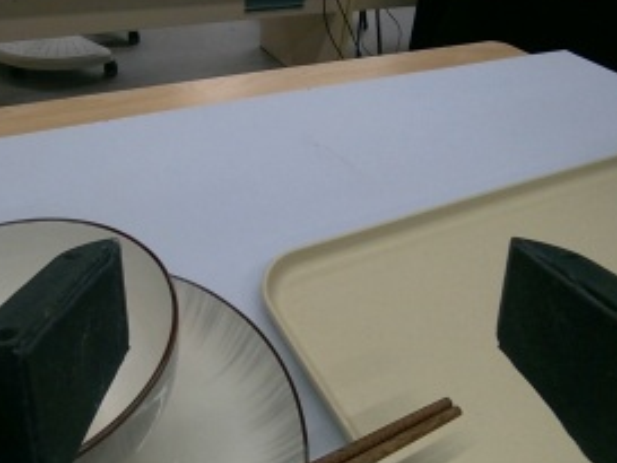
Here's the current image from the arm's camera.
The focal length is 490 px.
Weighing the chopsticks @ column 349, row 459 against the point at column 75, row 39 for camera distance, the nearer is the chopsticks @ column 349, row 459.
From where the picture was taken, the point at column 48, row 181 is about 32.7 cm away.
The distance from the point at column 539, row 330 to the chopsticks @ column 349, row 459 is 11.3 cm.
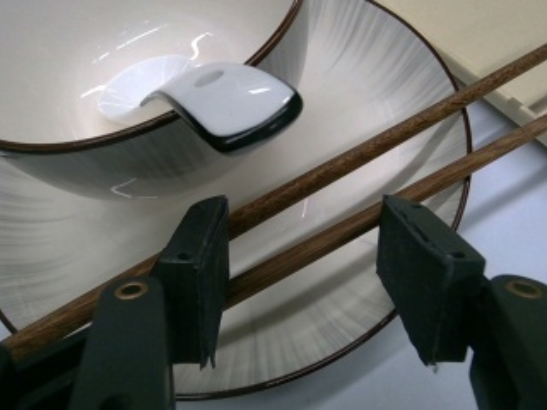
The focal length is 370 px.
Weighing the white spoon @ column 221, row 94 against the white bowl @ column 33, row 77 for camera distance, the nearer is the white spoon.
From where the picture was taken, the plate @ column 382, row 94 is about 15.8 cm away.
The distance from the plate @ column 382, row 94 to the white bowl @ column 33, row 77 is 13.5 cm.
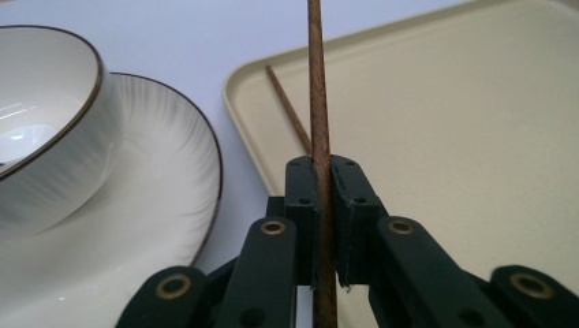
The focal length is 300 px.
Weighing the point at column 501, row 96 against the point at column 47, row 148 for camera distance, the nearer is the point at column 47, row 148.
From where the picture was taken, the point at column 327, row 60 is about 25.2 cm away.
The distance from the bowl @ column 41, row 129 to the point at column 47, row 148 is 8.5 cm.
